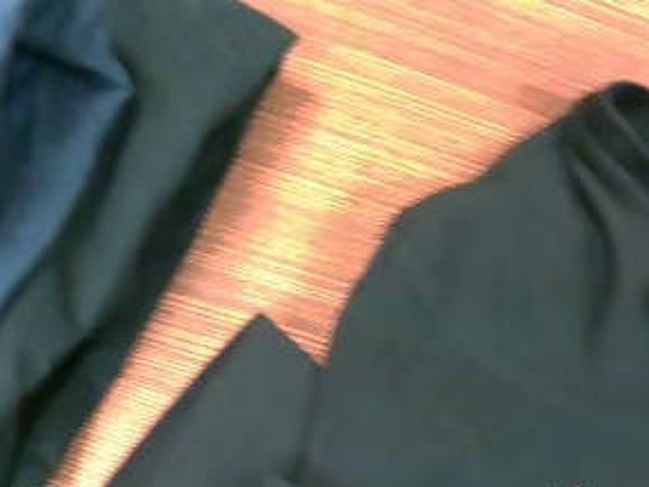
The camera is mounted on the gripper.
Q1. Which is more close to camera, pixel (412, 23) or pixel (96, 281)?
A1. Pixel (96, 281)

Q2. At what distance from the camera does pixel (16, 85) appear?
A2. 22.0 centimetres

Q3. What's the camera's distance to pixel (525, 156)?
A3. 34.4 centimetres

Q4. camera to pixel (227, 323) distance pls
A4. 29.1 centimetres

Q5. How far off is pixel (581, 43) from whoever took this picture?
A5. 38.4 centimetres

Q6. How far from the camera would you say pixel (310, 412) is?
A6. 28.6 centimetres

